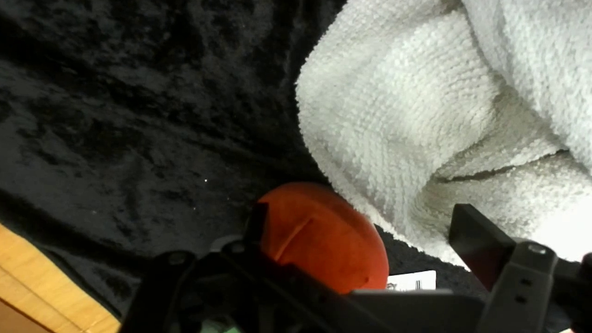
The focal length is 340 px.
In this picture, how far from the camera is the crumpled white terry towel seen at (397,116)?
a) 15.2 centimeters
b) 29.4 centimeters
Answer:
a
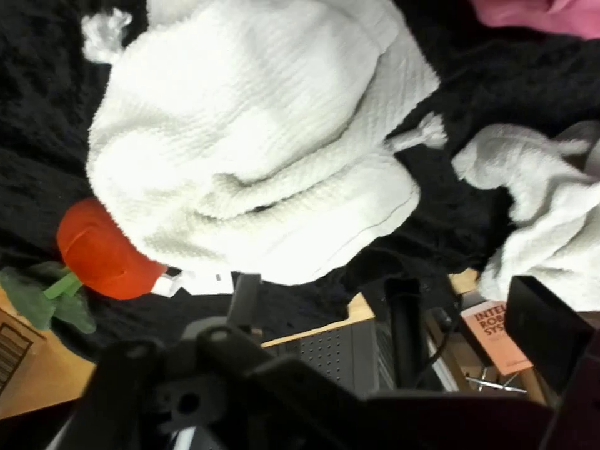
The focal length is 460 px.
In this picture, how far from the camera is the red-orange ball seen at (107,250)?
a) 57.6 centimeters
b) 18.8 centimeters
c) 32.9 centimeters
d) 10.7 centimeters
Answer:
c
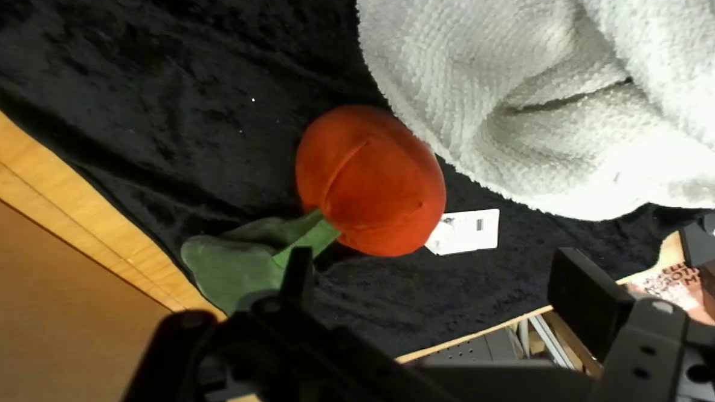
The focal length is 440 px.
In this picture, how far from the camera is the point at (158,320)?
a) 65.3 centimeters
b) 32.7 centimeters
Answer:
b
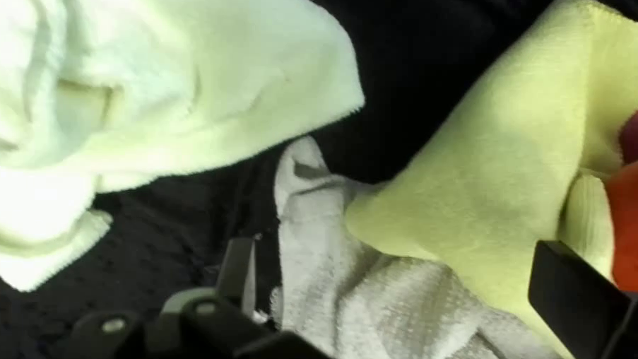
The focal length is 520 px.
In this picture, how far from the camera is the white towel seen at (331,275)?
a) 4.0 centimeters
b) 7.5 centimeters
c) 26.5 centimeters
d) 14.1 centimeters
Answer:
c
